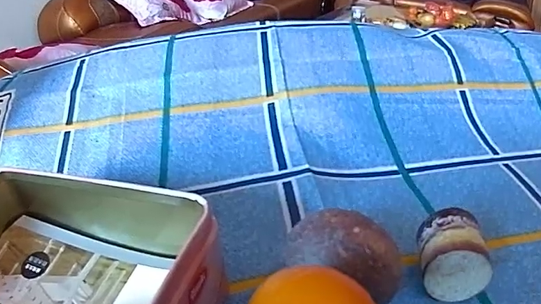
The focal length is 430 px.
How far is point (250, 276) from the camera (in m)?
0.20
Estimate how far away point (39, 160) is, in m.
0.26
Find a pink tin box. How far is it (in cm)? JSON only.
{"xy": [165, 224], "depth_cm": 18.7}
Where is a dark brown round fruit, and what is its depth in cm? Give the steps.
Pixel: (350, 243)
Endpoints: (294, 226), (402, 274)
Apparent size = √((402 - 294)² + (274 - 226)²) = 118 px
Physical size ≈ 4.6 cm
Distance = focal length × physical size / apparent size = 430 × 4.6 / 118 = 16.8 cm
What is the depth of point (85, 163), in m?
0.26
